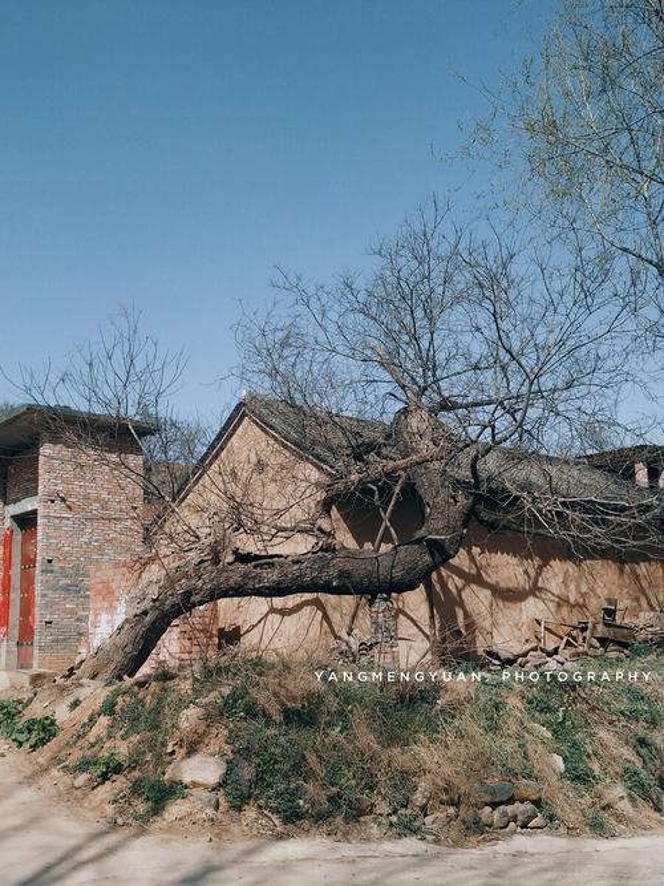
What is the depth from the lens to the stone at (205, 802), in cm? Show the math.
Edge pixels: (192, 797), (219, 802)
True span parallel to the image plane: about 25.9 cm
Span in pixels = sqrt((219 - 192)^2 + (802 - 797)^2) = 27 px
Focal length: about 890 px
Depth = focal length * true span / span in pixels = 890 * 25.9 / 27 = 853.7 cm
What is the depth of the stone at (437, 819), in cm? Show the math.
Edge pixels: (425, 827), (456, 808)
True span parallel to the image plane: about 35.6 cm
Span in pixels = sqrt((456 - 425)^2 + (827 - 808)^2) = 36 px
Depth = focal length * true span / span in pixels = 890 * 35.6 / 36 = 880.1 cm
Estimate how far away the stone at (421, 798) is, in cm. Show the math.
Edge pixels: (428, 784), (413, 810)
True span parallel to the image plane: about 29.3 cm
Span in pixels = sqrt((428 - 413)^2 + (810 - 784)^2) = 30 px
Depth = focal length * true span / span in pixels = 890 * 29.3 / 30 = 869.2 cm
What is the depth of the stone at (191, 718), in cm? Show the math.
Edge pixels: (177, 727), (205, 710)
True span parallel to the image plane: about 33.7 cm
Span in pixels = sqrt((205 - 177)^2 + (727 - 710)^2) = 33 px
Depth = focal length * true span / span in pixels = 890 * 33.7 / 33 = 908.9 cm
